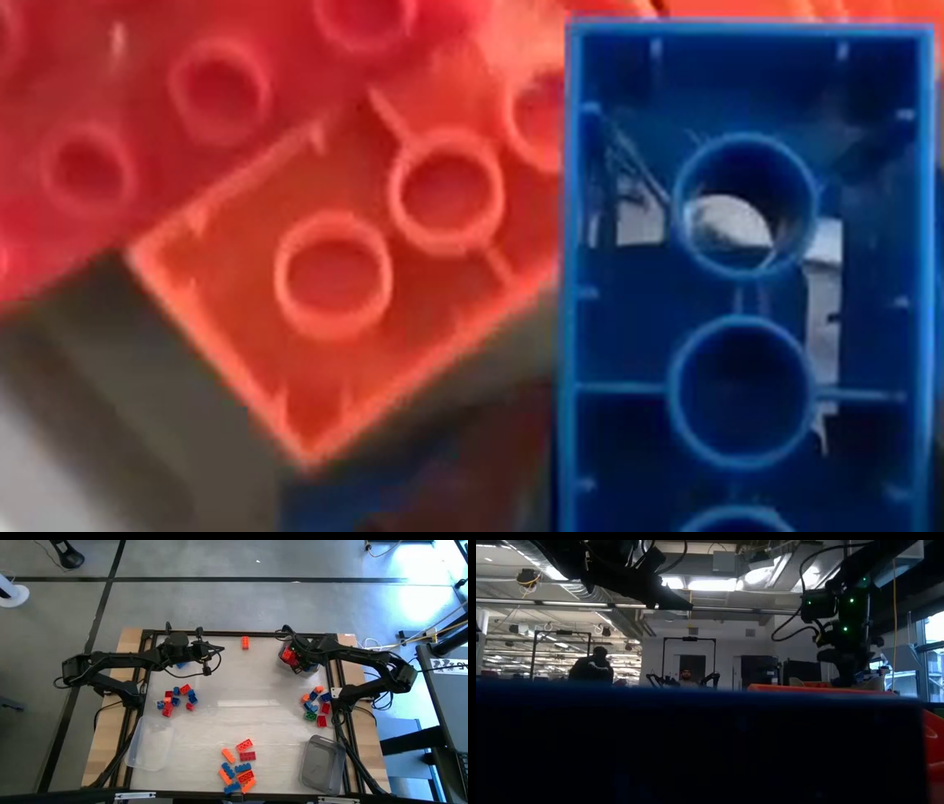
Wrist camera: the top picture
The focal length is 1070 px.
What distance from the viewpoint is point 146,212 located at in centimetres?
12.2

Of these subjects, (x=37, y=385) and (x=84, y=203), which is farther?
(x=37, y=385)

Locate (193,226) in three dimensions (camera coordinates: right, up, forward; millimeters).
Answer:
(-30, 4, 123)

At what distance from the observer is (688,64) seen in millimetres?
95

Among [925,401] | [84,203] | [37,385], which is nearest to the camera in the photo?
[925,401]

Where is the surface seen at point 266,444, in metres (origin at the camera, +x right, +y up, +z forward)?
(-0.031, -0.028, 0.172)

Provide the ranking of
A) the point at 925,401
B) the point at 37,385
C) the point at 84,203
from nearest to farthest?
the point at 925,401 < the point at 84,203 < the point at 37,385

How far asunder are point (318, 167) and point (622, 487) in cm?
5.3

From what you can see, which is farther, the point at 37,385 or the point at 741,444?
the point at 37,385

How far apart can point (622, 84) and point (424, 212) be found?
0.035 m

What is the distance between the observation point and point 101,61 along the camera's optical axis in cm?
11.9

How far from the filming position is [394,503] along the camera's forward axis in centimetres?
8.0

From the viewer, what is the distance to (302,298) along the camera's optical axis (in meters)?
0.125

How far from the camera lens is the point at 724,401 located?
9.4 centimetres

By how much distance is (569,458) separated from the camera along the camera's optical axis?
0.091 metres

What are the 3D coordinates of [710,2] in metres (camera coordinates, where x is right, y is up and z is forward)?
(0.030, 0.033, 0.133)

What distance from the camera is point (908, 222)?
0.297 ft

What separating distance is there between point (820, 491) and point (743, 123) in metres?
0.034

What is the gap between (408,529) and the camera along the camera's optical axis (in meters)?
0.075

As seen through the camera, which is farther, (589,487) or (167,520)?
(167,520)

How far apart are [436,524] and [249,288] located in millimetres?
56

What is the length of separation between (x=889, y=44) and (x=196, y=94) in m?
0.071
